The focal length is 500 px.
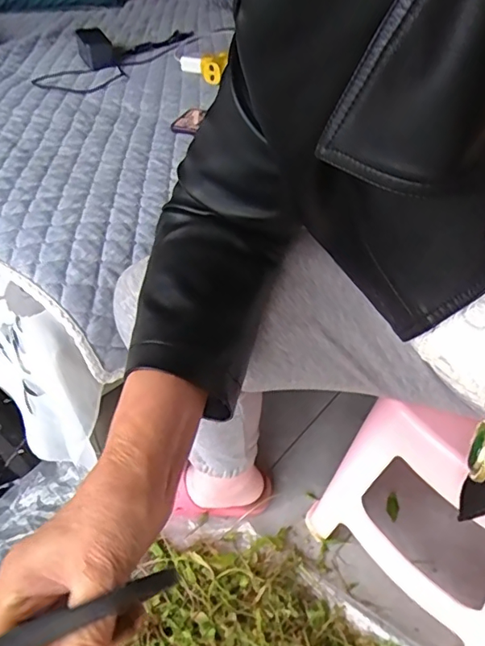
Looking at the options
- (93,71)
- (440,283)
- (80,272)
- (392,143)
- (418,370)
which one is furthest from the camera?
(93,71)

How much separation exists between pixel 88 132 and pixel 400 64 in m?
0.702

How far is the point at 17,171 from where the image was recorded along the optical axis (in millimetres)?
683

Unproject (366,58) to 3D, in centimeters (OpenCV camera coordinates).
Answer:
(5.0, -10.7, 20.3)

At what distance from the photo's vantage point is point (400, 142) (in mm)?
199

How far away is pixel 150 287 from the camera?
35.3cm

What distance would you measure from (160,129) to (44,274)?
1.284 feet

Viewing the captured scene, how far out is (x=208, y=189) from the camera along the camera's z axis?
0.370m

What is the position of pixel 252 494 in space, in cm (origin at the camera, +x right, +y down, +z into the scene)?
(1.5, 25.4, 74.1)

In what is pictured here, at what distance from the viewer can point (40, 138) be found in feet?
2.503

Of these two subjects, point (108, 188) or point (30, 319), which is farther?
point (108, 188)

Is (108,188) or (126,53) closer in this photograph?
(108,188)

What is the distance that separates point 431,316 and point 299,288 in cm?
17.0

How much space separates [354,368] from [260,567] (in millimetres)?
375

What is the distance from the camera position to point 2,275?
54.5 centimetres

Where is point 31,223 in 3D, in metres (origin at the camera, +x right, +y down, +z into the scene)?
(-0.245, -0.116, 0.584)

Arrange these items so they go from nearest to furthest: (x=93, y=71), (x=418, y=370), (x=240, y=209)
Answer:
1. (x=240, y=209)
2. (x=418, y=370)
3. (x=93, y=71)

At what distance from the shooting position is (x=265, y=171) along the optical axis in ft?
1.108

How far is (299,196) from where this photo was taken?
325 millimetres

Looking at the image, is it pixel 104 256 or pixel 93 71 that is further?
pixel 93 71

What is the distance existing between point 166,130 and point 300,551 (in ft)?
2.194

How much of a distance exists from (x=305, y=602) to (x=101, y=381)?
405mm

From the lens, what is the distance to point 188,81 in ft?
3.204
